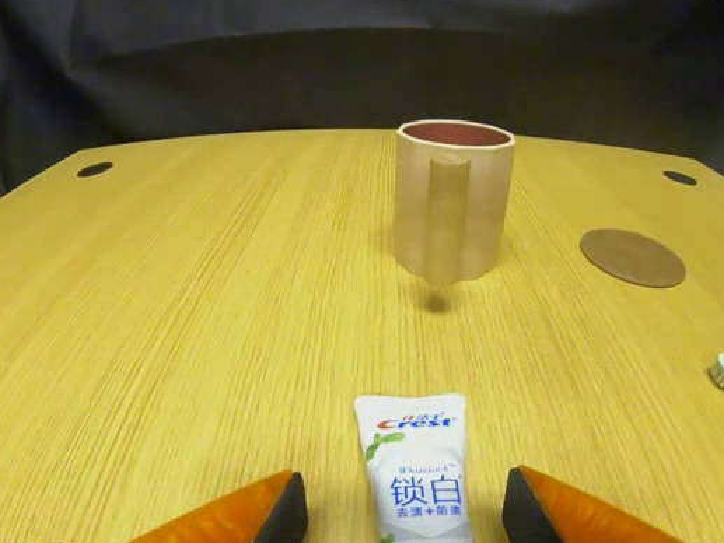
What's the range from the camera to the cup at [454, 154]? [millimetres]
around 233 millimetres
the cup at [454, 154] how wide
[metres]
around 0.068 metres
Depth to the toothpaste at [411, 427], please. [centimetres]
around 18.1 centimetres
